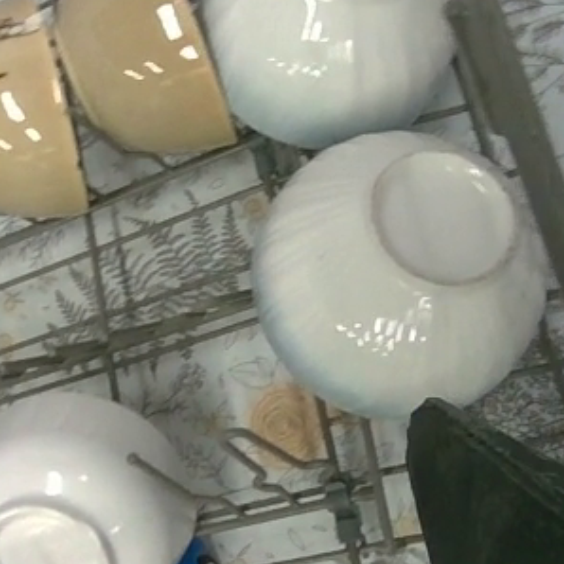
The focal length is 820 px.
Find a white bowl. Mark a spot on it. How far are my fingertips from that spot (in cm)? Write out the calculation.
Where the fingertips would meet: at (171, 415), depth ~ 14.9 cm
White bowl: at (400, 262), depth ~ 28.8 cm
Ahead = object depth - fingertip depth = 28.8 - 14.9 = 13.9 cm
Right of the fingertips ~ 8.0 cm
Down from the fingertips ~ -3.7 cm
Straight-line distance = sqrt(ahead**2 + right**2 + down**2) = sqrt(13.9**2 + 8.0**2 + (-3.7)**2) = 16.5 cm
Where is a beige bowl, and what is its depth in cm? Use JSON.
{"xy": [137, 59], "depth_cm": 35.3}
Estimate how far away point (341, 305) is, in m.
0.301
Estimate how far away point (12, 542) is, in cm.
34.5
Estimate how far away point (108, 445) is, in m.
0.345
